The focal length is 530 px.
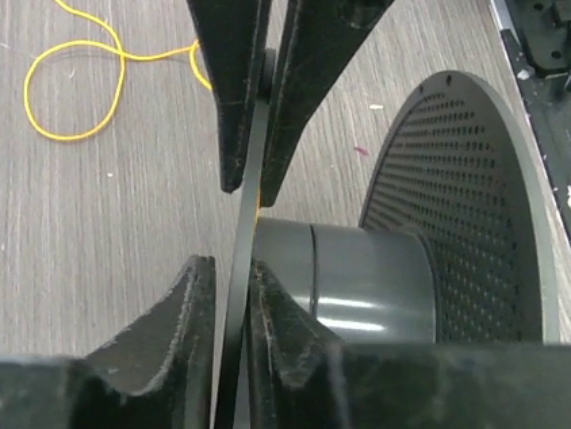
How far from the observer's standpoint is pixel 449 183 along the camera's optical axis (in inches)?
6.44

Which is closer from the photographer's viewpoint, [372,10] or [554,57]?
[372,10]

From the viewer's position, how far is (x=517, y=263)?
0.413 feet

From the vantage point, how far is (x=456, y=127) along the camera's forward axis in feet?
0.523

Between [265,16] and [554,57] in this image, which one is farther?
[554,57]

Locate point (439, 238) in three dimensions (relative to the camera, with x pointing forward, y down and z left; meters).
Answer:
(0.170, 0.008, -0.048)

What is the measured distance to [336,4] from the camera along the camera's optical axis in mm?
103

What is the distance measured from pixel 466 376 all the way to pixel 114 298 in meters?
0.338

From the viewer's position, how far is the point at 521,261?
0.407 ft

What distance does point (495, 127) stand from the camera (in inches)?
5.45

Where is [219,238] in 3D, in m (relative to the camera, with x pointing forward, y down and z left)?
(0.354, 0.016, 0.044)

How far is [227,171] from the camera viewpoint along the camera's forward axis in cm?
15.9

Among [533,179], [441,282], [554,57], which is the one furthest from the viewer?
[554,57]

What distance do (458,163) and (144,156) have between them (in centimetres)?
26.6

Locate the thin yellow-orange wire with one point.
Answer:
(71, 80)

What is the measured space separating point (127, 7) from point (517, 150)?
1.225ft

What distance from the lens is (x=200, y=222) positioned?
358 millimetres

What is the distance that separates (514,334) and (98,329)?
28.2cm
